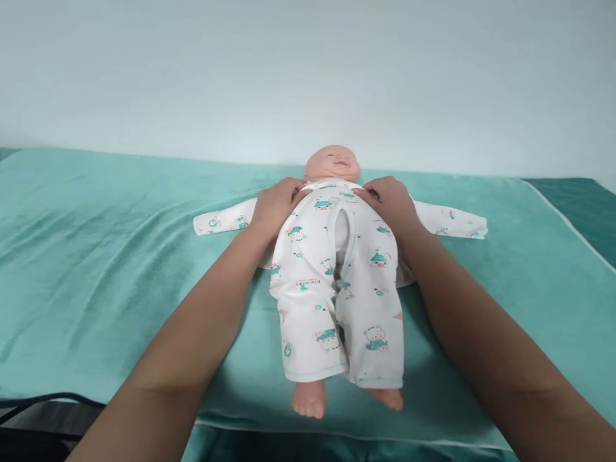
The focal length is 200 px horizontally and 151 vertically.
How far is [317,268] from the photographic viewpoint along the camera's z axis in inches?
9.71

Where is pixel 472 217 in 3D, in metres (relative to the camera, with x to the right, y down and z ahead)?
(0.316, -0.033, 0.401)

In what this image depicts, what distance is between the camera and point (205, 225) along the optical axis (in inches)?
13.91

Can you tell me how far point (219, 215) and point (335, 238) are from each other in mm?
221

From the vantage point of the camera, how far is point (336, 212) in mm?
275

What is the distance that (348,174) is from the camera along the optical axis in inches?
14.24

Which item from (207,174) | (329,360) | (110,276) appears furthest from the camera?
(207,174)

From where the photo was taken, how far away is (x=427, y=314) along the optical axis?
0.285 metres

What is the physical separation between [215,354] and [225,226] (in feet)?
0.795

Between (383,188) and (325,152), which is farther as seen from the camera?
(325,152)

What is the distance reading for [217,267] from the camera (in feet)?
0.866

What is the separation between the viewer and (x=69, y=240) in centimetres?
35.3

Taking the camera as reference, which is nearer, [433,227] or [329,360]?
[329,360]

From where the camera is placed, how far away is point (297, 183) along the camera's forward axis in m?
0.323

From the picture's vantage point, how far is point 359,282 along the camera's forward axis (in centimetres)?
24.1

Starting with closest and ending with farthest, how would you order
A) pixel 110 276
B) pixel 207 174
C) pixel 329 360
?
pixel 329 360
pixel 110 276
pixel 207 174

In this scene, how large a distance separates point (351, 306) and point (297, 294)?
63 mm

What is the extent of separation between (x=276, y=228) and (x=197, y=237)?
18.1cm

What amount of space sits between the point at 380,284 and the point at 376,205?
0.154 m

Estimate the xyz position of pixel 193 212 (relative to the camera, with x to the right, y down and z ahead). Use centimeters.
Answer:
(-23.7, -5.0, 40.1)

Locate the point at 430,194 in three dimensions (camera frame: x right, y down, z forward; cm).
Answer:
(27.7, -11.0, 47.1)

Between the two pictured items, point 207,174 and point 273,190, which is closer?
point 273,190

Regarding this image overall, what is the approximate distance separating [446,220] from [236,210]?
1.280 feet
